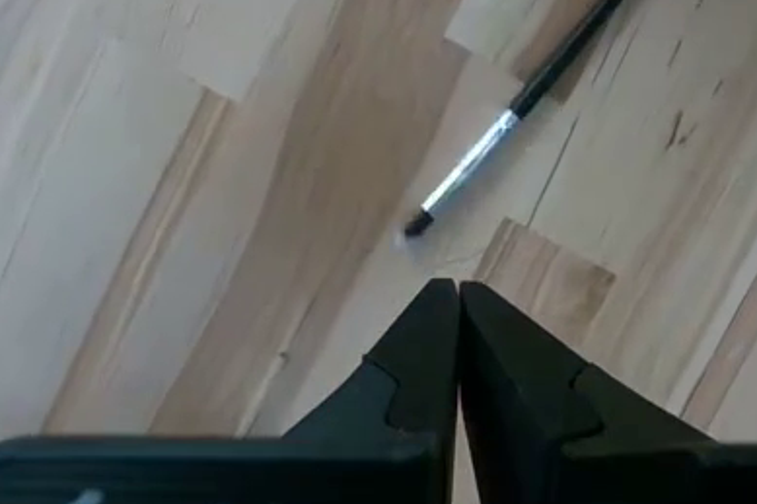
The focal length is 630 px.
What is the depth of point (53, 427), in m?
0.194
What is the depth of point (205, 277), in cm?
19.3
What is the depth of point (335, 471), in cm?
3.4
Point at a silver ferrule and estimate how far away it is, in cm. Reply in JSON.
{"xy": [475, 156], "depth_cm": 19.8}
